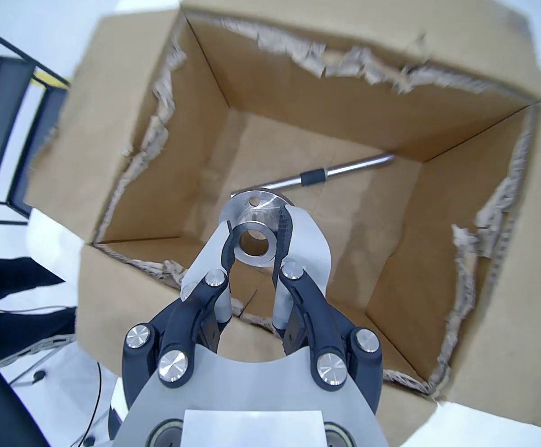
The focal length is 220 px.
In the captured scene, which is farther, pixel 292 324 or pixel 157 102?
pixel 157 102

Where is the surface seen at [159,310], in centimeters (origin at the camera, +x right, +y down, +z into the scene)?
(-9.2, 7.1, 17.1)

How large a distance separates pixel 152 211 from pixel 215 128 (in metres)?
0.15

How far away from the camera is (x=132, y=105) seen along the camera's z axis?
0.589 ft

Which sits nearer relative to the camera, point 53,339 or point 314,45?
point 314,45

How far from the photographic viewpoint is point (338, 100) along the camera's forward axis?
0.22 metres

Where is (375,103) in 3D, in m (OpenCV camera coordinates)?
(0.102, -0.117, 0.204)

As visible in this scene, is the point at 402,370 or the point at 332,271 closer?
the point at 402,370

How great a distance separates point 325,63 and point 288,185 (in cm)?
15.4

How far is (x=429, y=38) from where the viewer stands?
0.488 feet

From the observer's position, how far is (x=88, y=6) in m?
1.18

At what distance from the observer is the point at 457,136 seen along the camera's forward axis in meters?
0.20

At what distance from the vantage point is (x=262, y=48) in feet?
0.60

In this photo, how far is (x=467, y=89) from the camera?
0.15 metres

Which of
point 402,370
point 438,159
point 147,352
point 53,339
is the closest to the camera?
point 147,352

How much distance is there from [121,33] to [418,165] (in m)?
0.39

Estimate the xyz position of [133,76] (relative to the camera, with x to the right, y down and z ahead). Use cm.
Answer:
(-12.7, -13.5, 18.2)

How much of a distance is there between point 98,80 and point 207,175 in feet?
0.54

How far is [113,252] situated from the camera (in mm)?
180

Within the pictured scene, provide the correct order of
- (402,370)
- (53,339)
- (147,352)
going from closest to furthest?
(147,352), (402,370), (53,339)

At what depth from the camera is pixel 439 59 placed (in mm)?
146

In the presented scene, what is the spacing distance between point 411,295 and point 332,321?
0.619ft

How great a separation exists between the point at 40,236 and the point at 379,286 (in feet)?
1.93
